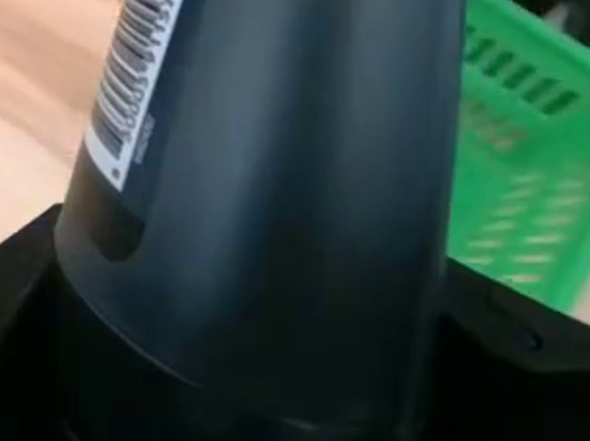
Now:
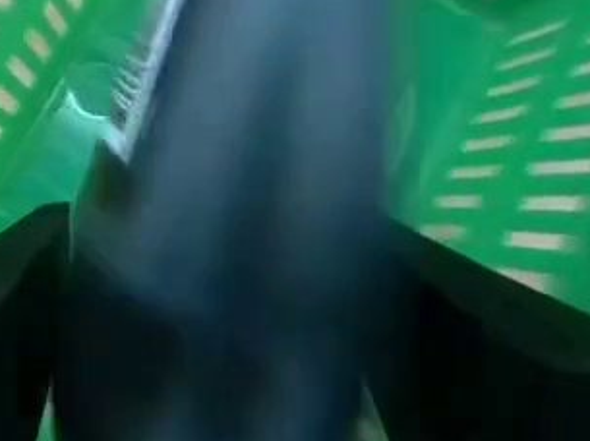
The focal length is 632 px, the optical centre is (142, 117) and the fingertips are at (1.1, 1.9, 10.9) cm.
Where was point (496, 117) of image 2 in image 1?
[497, 228]
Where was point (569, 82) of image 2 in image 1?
[540, 210]
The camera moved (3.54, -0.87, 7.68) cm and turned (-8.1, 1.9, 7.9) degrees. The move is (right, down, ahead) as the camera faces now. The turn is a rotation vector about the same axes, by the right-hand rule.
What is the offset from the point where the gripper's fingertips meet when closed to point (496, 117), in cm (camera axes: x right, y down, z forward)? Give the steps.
Same point in image 1: (497, 228)
Lens distortion: small
Corrected for the turn = (497, 228) rotated by (8.1, -1.9, -7.9) degrees = (472, 90)
Disparity in y = 90 − 117 = -27 px
Pixels from centre = 90 − 117 = -27 px
Depth = (focal length × move down − pixels from centre × move ahead) / disparity = (632 × (-0.87) − (-27) × 7.68) / (-27) = (-549.84 − (-207.36)) / (-27) = -342.48 / (-27) = 12.7 cm
Right of the camera = (x − centre x) × depth / focal length = (496 − 142) × 12.7 / 632 = 7.1 cm
Down from the camera = (y − centre y) × depth / focal length = (117 − 117) × 12.7 / 632 = 0.0 cm
Offset = (right, down, depth) − fingertips = (7.1, 0.0, 12.7) − (1.1, 1.9, 10.9) = (6.0, -1.9, 1.8) cm
Between the fingers? no
